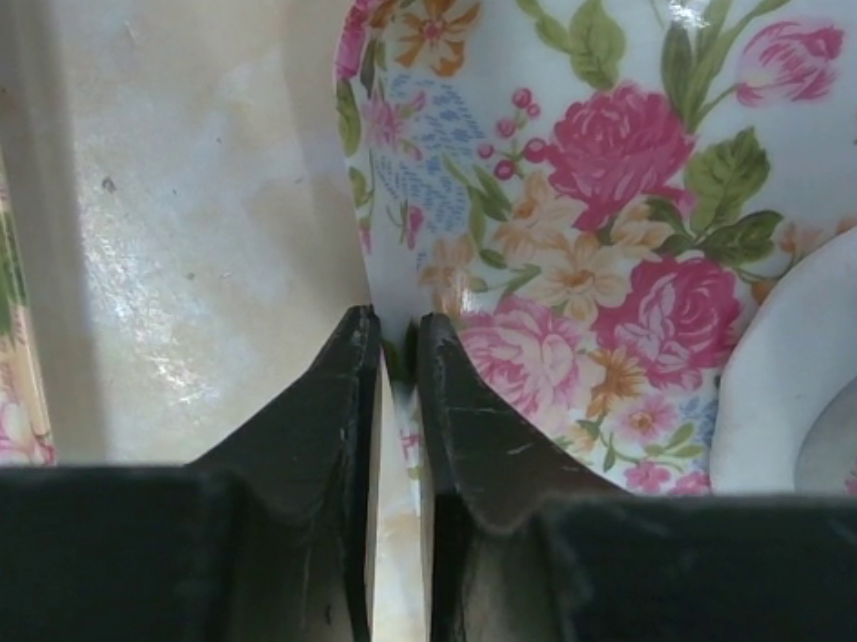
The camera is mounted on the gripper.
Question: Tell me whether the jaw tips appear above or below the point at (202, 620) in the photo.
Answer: Above.

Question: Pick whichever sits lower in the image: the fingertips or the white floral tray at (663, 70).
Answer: The fingertips.

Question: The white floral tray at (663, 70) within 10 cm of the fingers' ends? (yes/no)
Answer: Yes.

